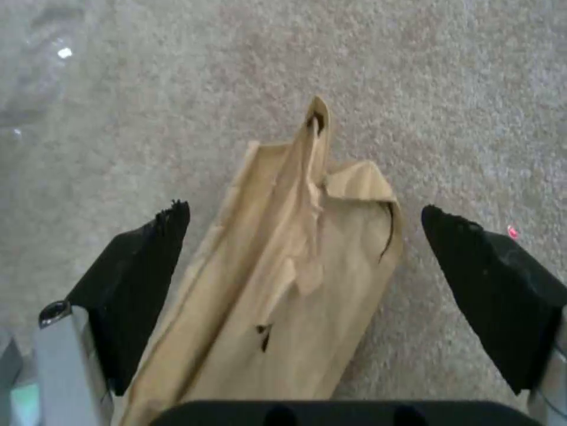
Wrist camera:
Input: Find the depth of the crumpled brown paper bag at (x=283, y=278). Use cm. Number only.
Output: 14.1
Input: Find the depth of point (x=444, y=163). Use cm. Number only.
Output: 20.7
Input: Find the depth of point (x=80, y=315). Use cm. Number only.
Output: 6.8
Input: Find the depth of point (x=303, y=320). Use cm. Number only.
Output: 14.7
